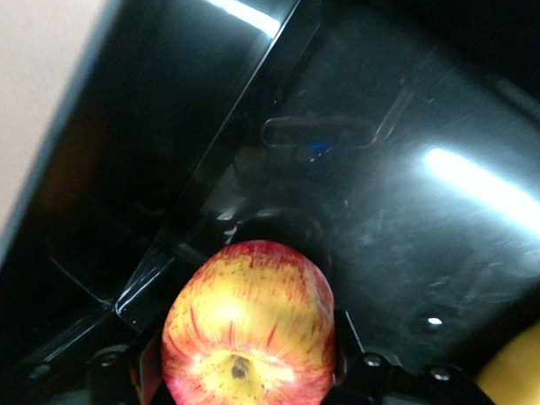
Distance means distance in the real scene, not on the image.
Point (87,385) and point (218,286) are 50 millimeters apart.
The apple located at (248,333) and point (65,46) are 174 millimeters apart.
Point (454,378) and point (432,106) are 114 millimeters apart.
